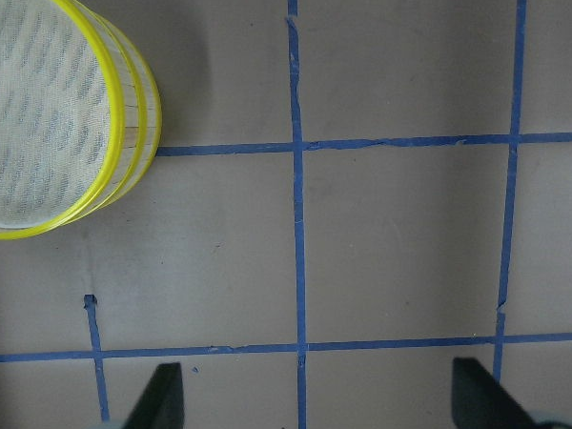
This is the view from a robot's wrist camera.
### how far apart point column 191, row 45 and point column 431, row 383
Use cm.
48.0

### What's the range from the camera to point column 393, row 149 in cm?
48.5

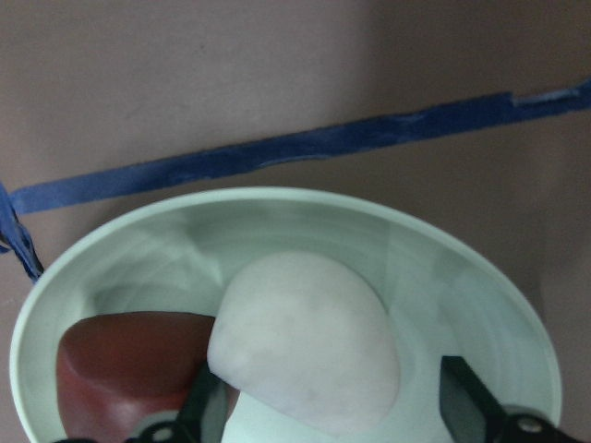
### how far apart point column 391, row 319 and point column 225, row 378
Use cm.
6.6

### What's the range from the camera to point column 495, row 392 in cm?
16.1

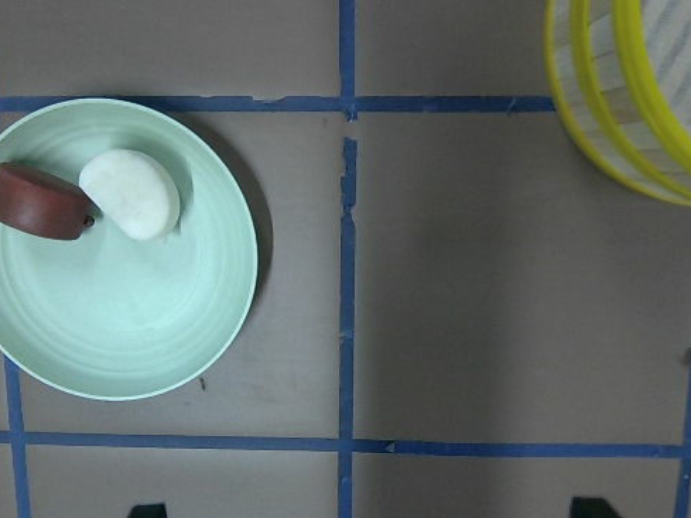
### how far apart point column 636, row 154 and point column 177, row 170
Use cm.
27.6

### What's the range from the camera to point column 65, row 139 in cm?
42.4

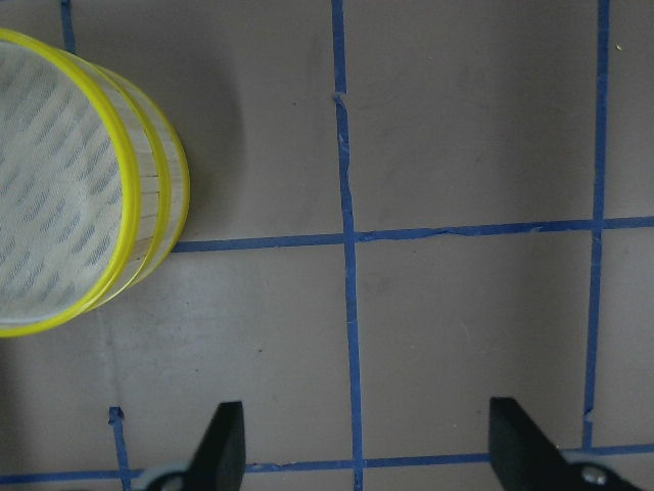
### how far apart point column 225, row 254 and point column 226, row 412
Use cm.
32.6

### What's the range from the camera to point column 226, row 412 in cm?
14.1

